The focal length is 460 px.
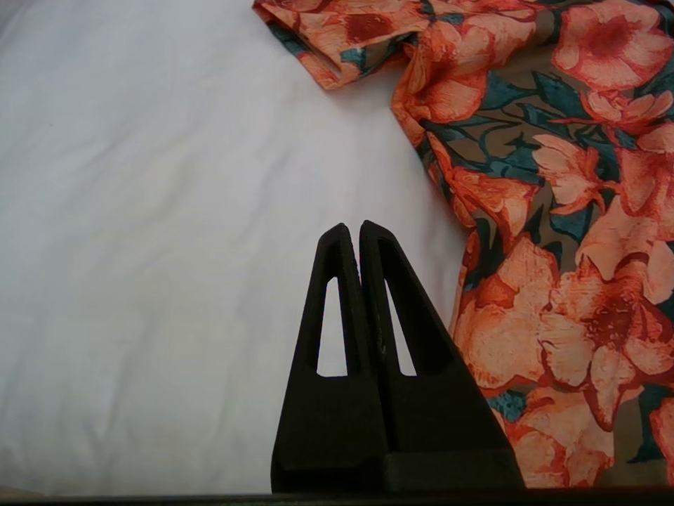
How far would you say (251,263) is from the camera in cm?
31.8

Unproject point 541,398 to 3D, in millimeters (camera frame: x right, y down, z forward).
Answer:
(125, 89, 283)

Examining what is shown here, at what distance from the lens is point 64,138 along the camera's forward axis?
0.362 meters

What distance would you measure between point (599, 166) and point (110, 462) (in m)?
0.393

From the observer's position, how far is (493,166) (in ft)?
1.118

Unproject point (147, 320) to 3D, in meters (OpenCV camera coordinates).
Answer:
(-0.128, 0.046, 0.300)

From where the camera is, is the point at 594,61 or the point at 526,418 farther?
the point at 594,61

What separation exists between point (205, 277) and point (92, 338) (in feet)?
0.276

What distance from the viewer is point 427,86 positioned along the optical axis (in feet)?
1.265

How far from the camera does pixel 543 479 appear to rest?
266mm

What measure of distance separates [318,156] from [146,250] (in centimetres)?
14.8

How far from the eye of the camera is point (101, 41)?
0.413m

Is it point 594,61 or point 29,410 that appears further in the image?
point 594,61

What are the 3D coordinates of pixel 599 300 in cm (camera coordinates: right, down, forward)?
(17.1, 3.1, 30.4)

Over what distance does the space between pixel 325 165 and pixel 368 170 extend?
0.034 meters

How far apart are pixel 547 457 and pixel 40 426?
12.52 inches

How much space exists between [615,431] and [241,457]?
0.231m

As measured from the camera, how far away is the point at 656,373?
0.294 metres

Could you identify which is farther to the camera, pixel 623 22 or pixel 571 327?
pixel 623 22

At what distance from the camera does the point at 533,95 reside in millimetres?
388

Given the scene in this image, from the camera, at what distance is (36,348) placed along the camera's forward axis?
0.291 m
